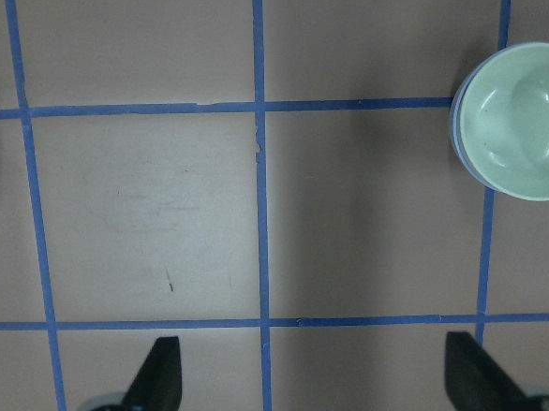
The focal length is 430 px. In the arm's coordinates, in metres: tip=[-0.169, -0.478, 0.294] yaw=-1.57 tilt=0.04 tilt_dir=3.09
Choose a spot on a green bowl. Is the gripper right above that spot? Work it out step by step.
Green bowl: pixel (513, 127)
Where the gripper would land: (290, 199)
Error right in the picture ≈ 0.222 m
Error up in the picture ≈ 0.071 m
Picture right, in the arm's axes = (cos(yaw), sin(yaw)) = (cos(-1.57), sin(-1.57)) = (0.001, -1.000)
Picture up, in the arm's axes = (-sin(yaw), cos(yaw)) = (1.000, 0.001)
Move = error right * picture right + error up * picture up = 0.222 * (0.001, -1.000) + 0.071 * (1.000, 0.001) = (0.071, -0.222) m
Goal = tip + move = (-0.169, -0.478) + (0.071, -0.222) = (-0.098, -0.700) m
Distance to move = sqrt(0.071^2 + (-0.222)^2) = 0.233 m
Lined up (within 0.02 m)? 0.233 >= 0.02, so no
